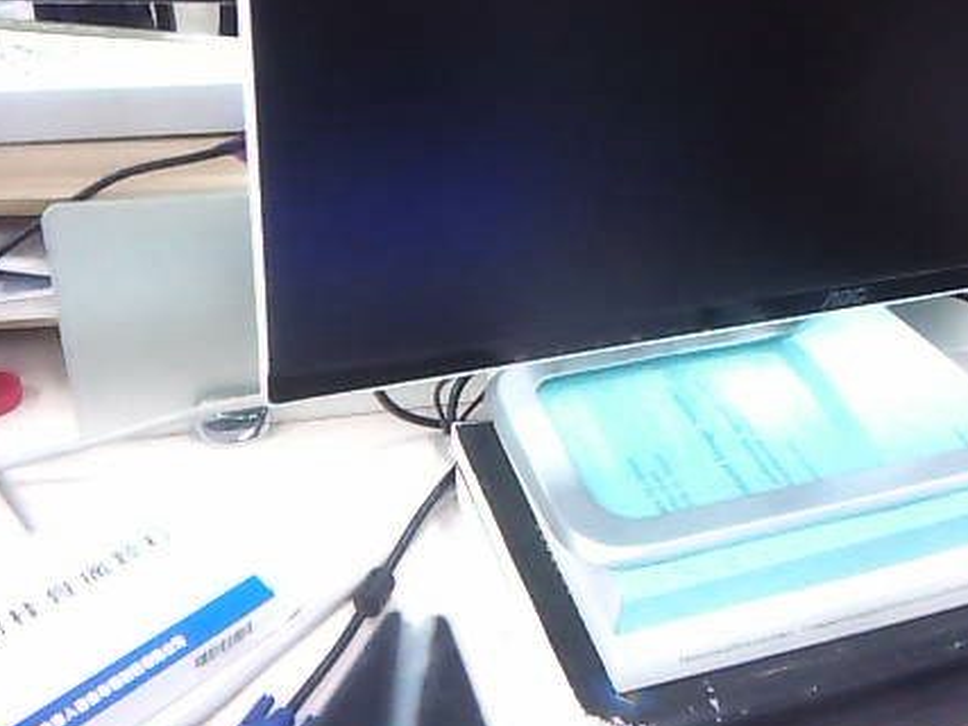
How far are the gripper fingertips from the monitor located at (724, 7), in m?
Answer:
0.314 meters
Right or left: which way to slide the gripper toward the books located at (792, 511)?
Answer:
Right
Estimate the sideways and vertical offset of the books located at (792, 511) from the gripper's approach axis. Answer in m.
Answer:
Right by 0.134 meters, then down by 0.271 meters
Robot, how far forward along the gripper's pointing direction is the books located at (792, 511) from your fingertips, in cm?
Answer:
28.8 centimeters
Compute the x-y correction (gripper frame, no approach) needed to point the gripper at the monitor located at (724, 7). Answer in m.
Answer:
Right by 0.082 meters, then down by 0.036 meters
